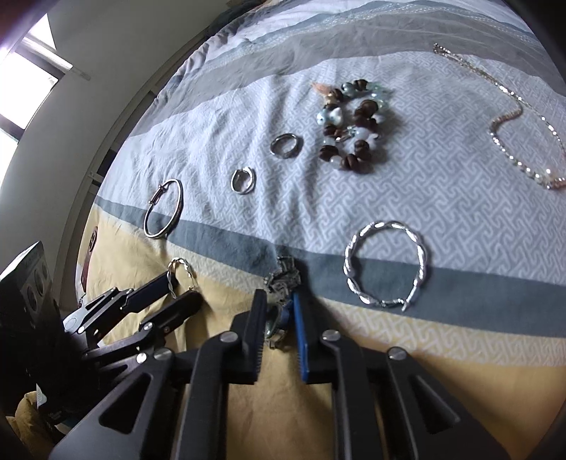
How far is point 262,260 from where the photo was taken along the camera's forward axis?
122 millimetres

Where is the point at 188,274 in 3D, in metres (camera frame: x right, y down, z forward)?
(-0.070, 0.028, 0.153)

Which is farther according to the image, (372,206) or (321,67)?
(321,67)

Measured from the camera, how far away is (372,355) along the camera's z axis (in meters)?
0.066

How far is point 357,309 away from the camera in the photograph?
86 mm

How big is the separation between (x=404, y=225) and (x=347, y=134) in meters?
0.065

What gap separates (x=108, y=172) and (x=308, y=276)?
67.6 centimetres

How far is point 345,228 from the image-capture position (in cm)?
10.0

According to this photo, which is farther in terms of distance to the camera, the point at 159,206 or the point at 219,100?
the point at 219,100

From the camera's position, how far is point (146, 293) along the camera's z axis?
0.519 ft

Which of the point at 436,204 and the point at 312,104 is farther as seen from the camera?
the point at 312,104

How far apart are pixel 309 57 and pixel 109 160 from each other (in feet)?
4.088

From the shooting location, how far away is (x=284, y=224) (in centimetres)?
12.0

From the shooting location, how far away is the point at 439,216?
76 millimetres

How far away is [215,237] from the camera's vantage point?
5.87 inches

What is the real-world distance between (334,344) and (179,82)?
74.6 centimetres

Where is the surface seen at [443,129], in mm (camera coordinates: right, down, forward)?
(89, -59, 82)

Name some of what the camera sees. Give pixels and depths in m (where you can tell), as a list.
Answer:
- silver wristwatch [283,279]: 0.107 m
- dark red strap [88,254]
- window [21,84]
